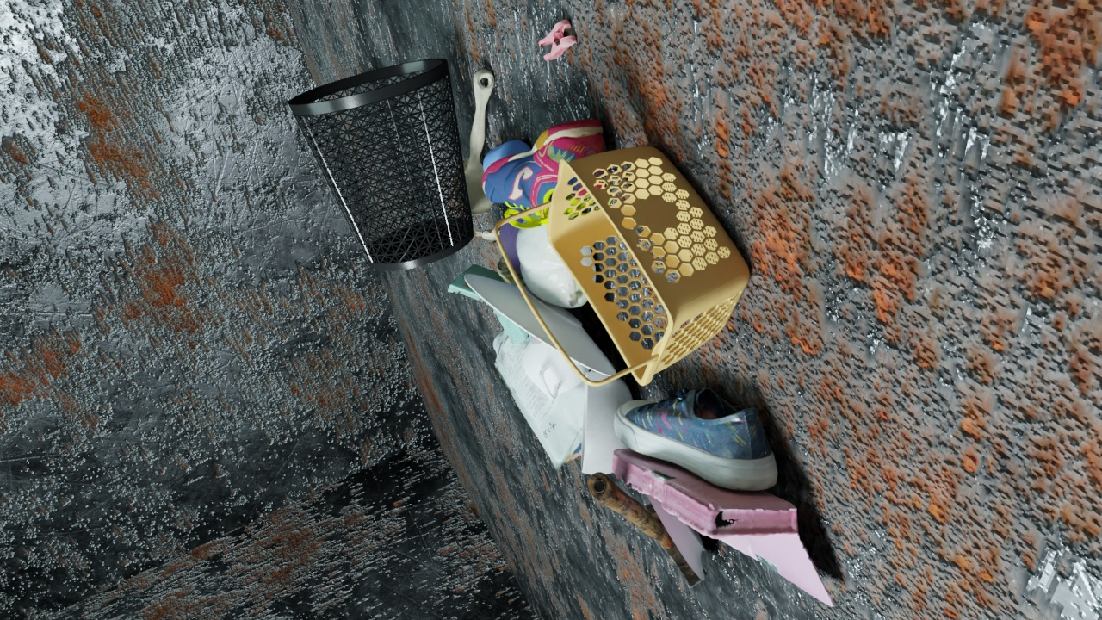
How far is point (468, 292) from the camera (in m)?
1.149
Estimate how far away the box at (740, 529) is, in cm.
79.6
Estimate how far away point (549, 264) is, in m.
0.956
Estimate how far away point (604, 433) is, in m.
0.984
